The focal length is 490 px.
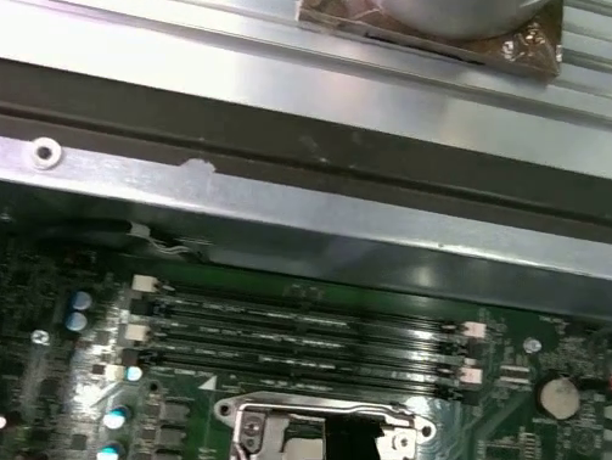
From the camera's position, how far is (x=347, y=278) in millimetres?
211

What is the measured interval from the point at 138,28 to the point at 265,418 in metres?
0.211

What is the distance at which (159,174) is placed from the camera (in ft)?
0.253

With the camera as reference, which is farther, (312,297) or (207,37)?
(207,37)

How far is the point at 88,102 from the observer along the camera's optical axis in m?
0.077

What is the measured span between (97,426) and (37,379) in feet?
0.108

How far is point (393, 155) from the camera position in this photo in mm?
82

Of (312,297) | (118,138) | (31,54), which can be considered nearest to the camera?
(118,138)

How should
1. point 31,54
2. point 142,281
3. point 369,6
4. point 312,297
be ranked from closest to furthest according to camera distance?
point 142,281, point 312,297, point 31,54, point 369,6

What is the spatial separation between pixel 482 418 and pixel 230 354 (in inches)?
4.93

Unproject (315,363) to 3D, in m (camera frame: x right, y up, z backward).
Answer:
(0.005, -0.061, -0.220)

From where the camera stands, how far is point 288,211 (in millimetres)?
79

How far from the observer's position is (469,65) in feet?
0.950

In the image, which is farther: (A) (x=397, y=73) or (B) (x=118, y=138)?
(A) (x=397, y=73)

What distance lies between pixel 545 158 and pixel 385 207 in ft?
0.806

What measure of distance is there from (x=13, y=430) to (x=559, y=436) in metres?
0.251

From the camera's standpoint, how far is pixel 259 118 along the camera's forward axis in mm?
80

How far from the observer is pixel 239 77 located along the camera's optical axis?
269 mm

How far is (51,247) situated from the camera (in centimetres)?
21.5

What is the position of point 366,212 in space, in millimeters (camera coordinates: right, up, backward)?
(10, 3, -81)

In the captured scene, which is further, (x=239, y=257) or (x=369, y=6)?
(x=369, y=6)

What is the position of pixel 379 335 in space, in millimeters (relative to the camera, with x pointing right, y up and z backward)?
(35, -50, -226)

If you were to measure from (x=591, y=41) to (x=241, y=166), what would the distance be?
315 mm
